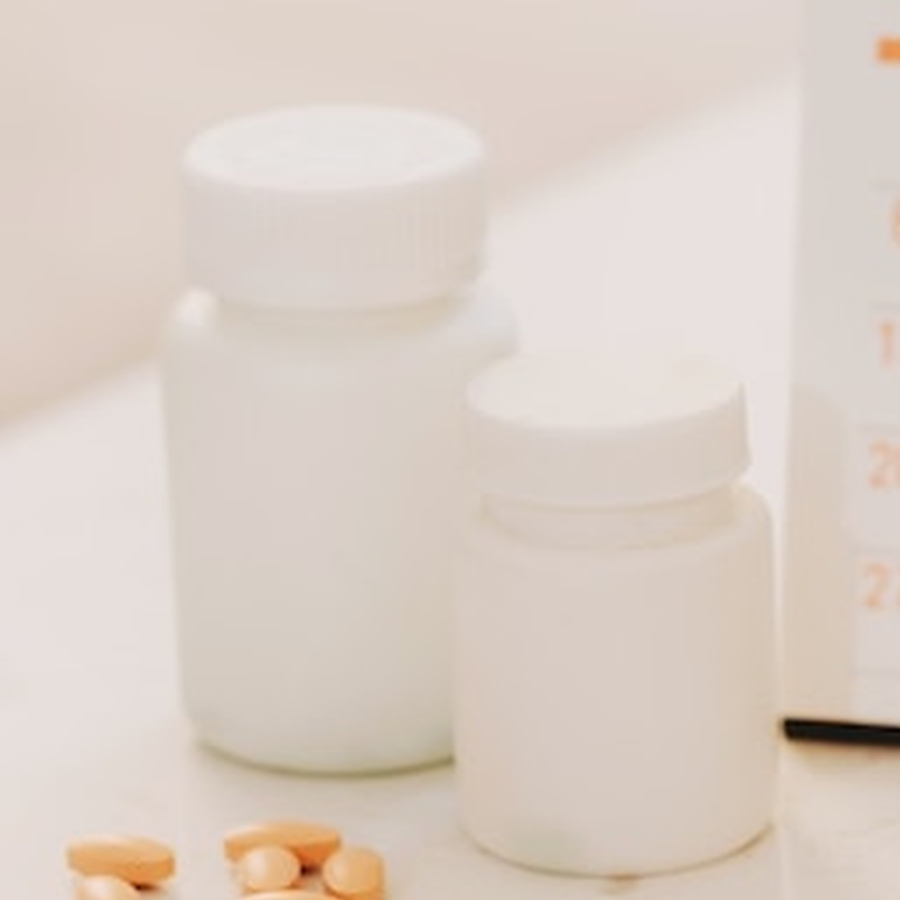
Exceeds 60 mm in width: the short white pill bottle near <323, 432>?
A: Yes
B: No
B: No
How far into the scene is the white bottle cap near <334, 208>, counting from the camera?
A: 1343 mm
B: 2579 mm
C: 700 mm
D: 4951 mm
C: 700 mm
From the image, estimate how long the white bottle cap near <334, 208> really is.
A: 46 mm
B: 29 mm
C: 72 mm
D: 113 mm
A: 46 mm
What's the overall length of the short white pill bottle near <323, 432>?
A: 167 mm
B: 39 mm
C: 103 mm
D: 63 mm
C: 103 mm
